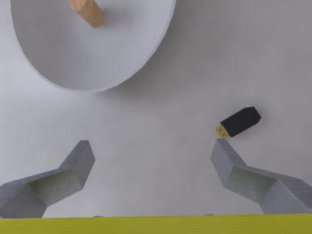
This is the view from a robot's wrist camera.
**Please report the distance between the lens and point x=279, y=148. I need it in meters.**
0.153 m

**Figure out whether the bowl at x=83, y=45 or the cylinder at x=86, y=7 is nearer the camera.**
the cylinder

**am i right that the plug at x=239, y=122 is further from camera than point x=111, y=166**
no

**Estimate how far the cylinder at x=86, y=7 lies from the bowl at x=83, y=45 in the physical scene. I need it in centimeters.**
4.8 cm

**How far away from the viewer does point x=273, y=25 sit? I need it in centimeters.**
15.5 cm

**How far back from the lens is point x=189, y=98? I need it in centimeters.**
17.1 cm

